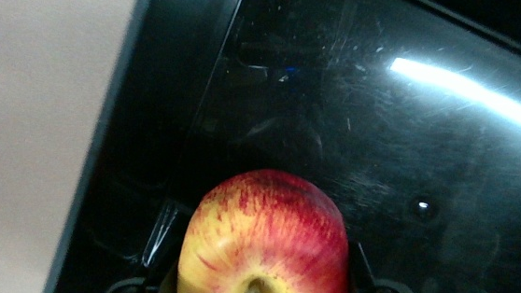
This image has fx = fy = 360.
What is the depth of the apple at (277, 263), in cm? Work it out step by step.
Real size: about 6.2 cm
Opposite edges: (178, 263), (347, 263)
Size in the image = 347 - 178 = 169 px
Depth = focal length * real size / size in the image = 360 * 6.2 / 169 = 13.2 cm
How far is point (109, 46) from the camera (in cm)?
20.8
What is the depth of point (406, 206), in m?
0.222
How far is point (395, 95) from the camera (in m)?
0.208
